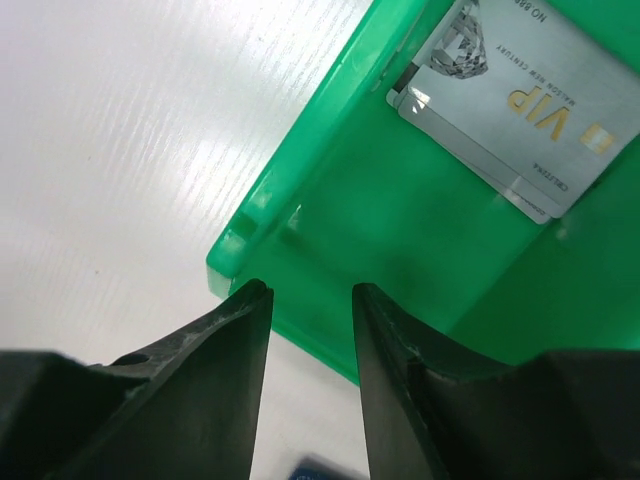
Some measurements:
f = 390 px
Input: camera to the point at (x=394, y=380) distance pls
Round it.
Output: 0.07 m.
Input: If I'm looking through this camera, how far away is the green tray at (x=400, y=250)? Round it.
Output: 0.18 m.
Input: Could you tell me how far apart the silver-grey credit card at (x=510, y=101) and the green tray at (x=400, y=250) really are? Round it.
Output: 0.08 m.
